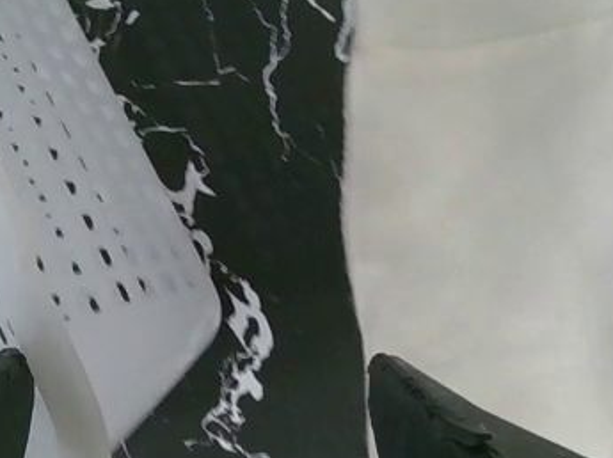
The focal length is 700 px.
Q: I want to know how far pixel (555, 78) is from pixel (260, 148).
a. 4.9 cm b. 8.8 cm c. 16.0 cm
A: b
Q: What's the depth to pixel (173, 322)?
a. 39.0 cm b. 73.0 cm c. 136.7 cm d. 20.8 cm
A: d
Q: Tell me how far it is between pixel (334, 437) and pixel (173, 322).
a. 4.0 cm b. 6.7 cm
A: b
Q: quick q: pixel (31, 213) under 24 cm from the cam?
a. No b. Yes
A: b
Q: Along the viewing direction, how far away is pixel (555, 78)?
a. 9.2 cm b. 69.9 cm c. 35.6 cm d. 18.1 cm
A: d
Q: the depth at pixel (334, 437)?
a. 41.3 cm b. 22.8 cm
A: b
